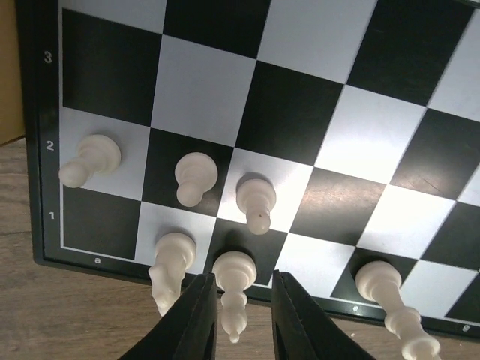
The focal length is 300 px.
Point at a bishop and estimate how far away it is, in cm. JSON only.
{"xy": [234, 289], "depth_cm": 11.9}
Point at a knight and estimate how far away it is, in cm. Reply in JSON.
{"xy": [171, 262], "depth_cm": 11.4}
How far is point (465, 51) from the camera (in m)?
0.10
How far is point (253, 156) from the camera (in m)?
0.11
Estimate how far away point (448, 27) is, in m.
0.09
